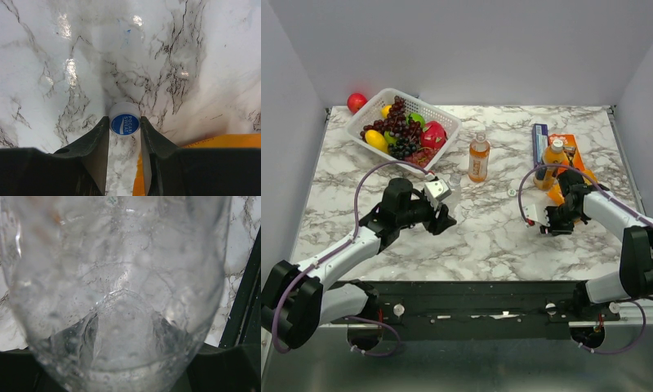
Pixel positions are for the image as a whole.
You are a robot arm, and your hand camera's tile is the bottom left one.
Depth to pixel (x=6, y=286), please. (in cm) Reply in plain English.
Measured from the camera, pixel (x=6, y=286) is 25.1 centimeters away.
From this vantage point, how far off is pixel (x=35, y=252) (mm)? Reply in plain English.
From the viewpoint of this photo, pixel (x=35, y=252) is 281 millimeters away.
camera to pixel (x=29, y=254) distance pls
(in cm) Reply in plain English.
Relative to the camera, pixel (x=29, y=254) sits at a depth of 27.8 centimeters.
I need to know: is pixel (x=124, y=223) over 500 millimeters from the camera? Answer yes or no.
No
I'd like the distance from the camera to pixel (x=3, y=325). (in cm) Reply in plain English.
Pixel (x=3, y=325) sits 23.5 centimeters from the camera.
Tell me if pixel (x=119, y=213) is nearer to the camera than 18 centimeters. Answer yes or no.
No
